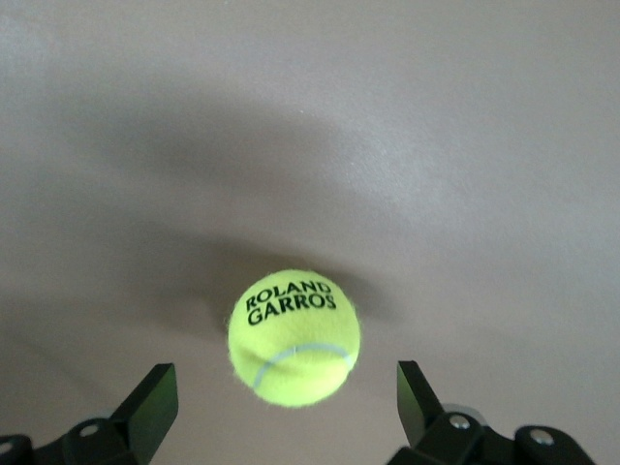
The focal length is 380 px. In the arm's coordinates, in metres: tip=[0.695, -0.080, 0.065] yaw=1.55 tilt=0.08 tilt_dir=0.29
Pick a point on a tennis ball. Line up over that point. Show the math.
Tennis ball: pixel (294, 325)
Going straight down, the gripper lands at: (287, 365)
Gap right in the image ≈ 0.003 m
Gap up in the image ≈ 0.018 m
Image right, in the arm's axes = (cos(yaw), sin(yaw)) = (cos(1.55), sin(1.55)) = (0.021, 1.000)
Image up, in the arm's axes = (-sin(yaw), cos(yaw)) = (-1.000, 0.021)
Move = gap right · image right + gap up · image up = 0.003 · (0.021, 1.000) + 0.018 · (-1.000, 0.021) = (-0.018, 0.003) m
New position = tip + move = (0.695, -0.080) + (-0.018, 0.003) = (0.677, -0.077) m
Distance to move = √((-0.018)² + 0.003²) = 0.018 m
Lined up already (within 0.02 m)? 0.018 < 0.02, so yes
